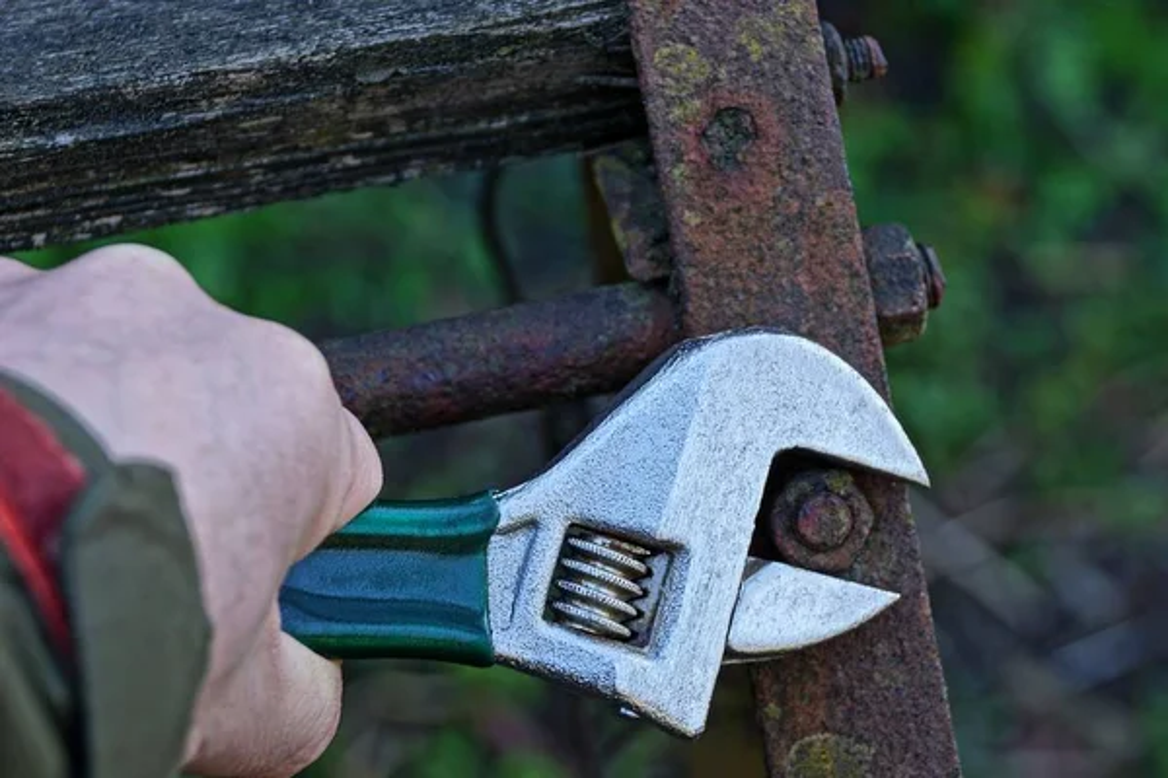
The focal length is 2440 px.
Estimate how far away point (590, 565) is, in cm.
56.3
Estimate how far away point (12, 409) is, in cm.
44.2
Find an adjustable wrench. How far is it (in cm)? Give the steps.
Position in the image: (620, 539)
Edges: (310, 644), (906, 440)
Size in the image = √((906 - 310)² + (644 - 440)²) = 630 px
True size ≈ 14.5 cm
Depth = focal length × true size / size in the image = 2440 × 14.5 / 630 = 56.2 cm
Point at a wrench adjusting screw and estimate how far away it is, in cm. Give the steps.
Position in the image: (600, 584)
Edges: (596, 635), (602, 535)
Size in the image = √((602 - 596)² + (635 - 535)²) = 100 px
True size ≈ 2.3 cm
Depth = focal length × true size / size in the image = 2440 × 2.3 / 100 = 56.1 cm
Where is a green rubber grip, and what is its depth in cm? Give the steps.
Position in the image: (398, 584)
Edges: (281, 617), (485, 559)
Size in the image = √((485 - 281)² + (617 - 559)²) = 212 px
True size ≈ 4.9 cm
Depth = focal length × true size / size in the image = 2440 × 4.9 / 212 = 56.4 cm
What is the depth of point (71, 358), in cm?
46.0
